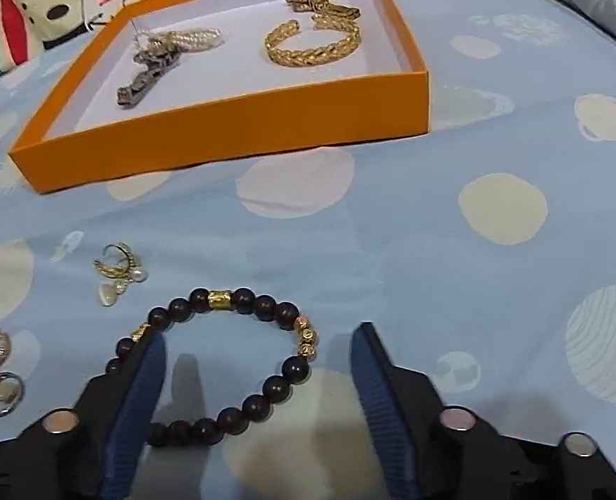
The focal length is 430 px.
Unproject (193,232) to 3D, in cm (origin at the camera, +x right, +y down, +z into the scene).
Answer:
(-4.5, -0.7, 16.8)

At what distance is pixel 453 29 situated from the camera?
239 millimetres

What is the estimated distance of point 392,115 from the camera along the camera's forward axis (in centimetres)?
17.3

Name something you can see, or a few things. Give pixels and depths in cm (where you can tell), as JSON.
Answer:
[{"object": "orange cardboard tray", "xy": [230, 126], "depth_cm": 17.7}, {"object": "dark beaded bracelet", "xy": [230, 362]}]

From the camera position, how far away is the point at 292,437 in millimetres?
116

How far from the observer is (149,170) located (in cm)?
19.6

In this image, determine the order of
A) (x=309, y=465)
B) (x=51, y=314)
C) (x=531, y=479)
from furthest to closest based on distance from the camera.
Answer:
(x=51, y=314), (x=309, y=465), (x=531, y=479)

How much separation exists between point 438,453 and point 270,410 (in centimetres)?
6.0

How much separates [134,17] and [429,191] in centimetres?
30.3

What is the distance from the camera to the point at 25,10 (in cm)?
36.2

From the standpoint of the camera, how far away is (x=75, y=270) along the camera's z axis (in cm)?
16.7

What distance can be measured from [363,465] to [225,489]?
3.9cm

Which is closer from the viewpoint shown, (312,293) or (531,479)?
(531,479)

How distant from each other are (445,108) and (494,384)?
0.130 m

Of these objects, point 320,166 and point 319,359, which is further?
point 320,166

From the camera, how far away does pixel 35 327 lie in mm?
153

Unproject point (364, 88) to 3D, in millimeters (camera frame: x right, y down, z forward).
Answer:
(23, -63, 163)

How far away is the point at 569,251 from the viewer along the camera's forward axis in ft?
0.442
